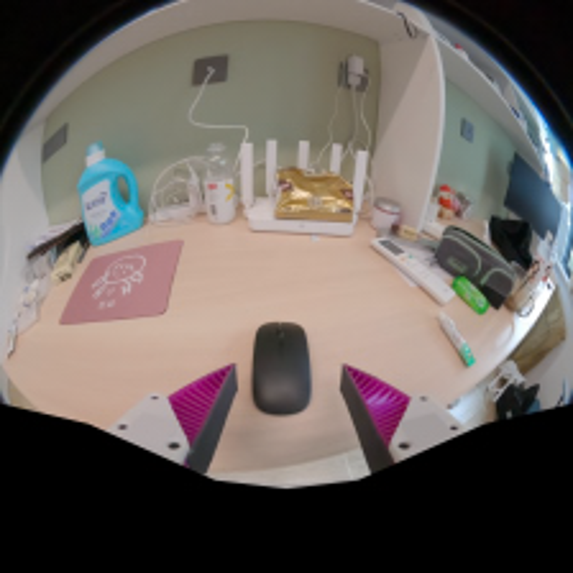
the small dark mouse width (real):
2 in.
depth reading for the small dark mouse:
8 in.
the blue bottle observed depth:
16 in.
